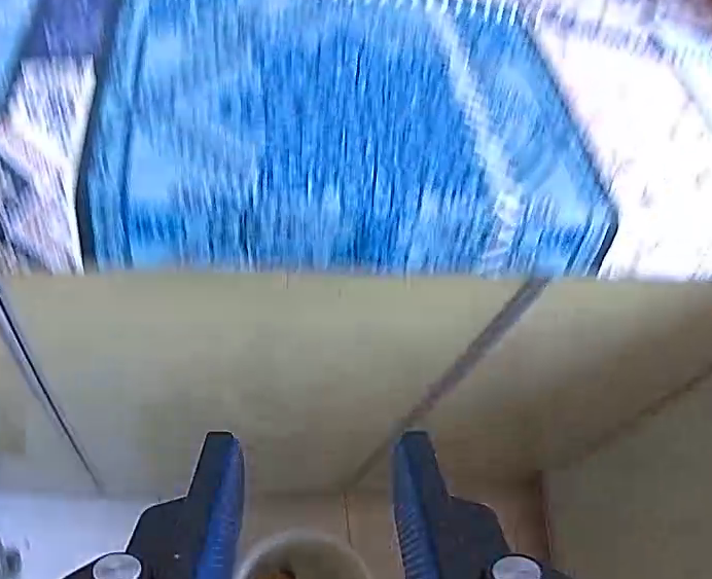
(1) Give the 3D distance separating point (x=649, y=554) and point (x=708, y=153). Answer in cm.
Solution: That's roughly 56.3 cm.
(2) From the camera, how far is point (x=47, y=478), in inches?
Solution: About 28.0 in.
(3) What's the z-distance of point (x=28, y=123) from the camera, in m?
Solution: It's 0.250 m away.
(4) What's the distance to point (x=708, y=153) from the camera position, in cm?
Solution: It's about 36.4 cm away.
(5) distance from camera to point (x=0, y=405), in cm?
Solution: It's 47.6 cm away.
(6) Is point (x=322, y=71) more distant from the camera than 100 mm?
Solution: Yes.
